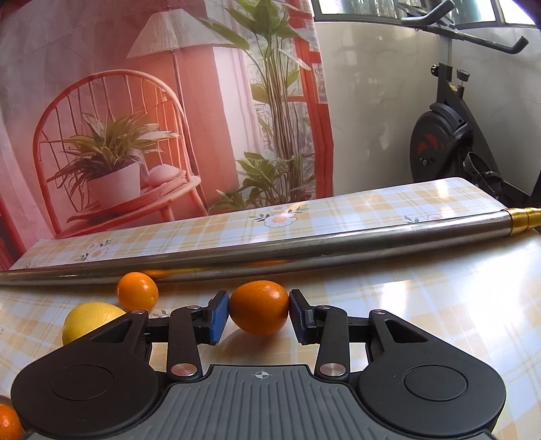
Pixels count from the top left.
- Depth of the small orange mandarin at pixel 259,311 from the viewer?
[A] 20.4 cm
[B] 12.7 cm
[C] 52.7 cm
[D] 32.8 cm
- B
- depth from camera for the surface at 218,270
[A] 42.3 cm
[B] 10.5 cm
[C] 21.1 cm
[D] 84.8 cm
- C
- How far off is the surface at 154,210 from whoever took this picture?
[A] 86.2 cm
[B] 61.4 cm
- B
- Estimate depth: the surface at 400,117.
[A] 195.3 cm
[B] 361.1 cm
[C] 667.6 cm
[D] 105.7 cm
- D
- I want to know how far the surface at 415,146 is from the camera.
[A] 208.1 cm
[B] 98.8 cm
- B
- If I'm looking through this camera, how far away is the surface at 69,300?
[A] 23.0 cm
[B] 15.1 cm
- A
